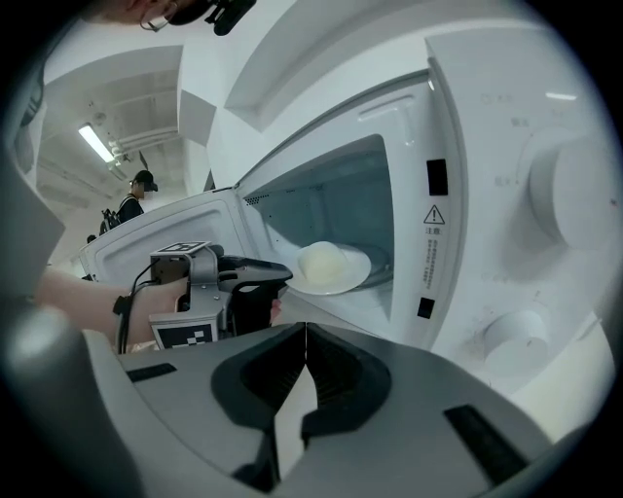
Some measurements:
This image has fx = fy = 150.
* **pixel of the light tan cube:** Not in view.
* **the white plate depth estimate (millimeters):** 236
